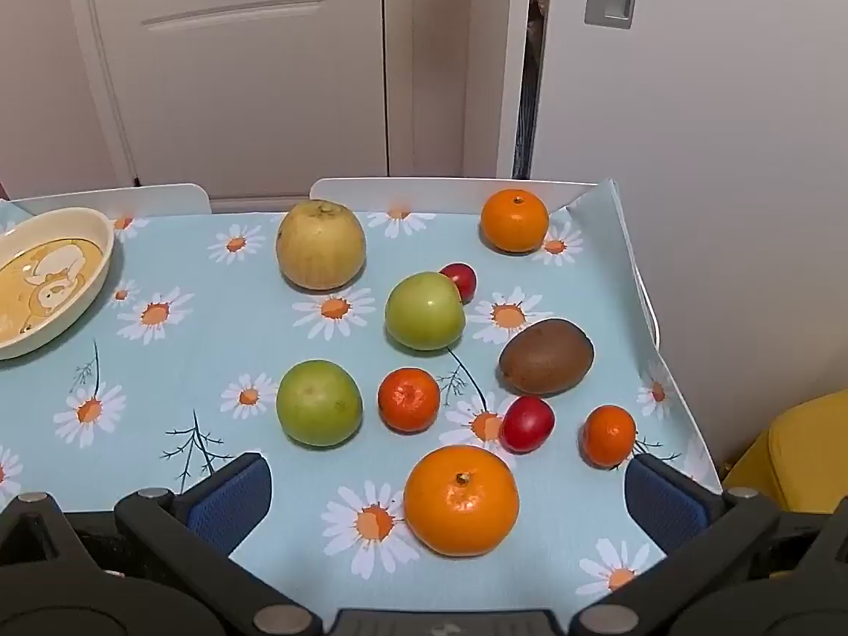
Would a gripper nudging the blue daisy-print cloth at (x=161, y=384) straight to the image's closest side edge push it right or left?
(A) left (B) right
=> (A)
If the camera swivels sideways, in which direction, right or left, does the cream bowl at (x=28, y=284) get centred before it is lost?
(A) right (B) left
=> (B)
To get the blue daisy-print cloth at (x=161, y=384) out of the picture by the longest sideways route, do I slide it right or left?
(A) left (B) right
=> (B)
